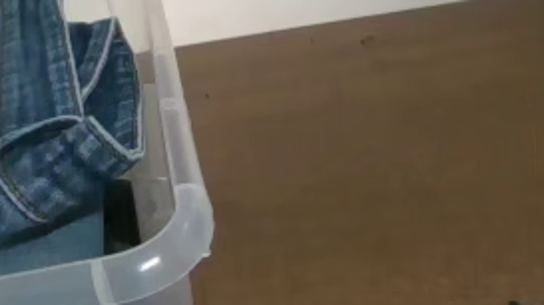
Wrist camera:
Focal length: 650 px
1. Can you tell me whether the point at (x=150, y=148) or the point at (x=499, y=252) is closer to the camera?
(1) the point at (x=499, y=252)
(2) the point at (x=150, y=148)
2
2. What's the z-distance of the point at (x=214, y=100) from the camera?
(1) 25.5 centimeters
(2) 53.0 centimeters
2
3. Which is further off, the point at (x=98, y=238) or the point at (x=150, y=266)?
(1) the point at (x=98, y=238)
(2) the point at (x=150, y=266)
1
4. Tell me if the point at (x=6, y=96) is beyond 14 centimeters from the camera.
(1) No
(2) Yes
2
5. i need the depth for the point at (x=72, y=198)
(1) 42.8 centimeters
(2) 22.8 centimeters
2
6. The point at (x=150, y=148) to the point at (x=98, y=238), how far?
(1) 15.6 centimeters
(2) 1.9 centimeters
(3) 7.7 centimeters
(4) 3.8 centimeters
4
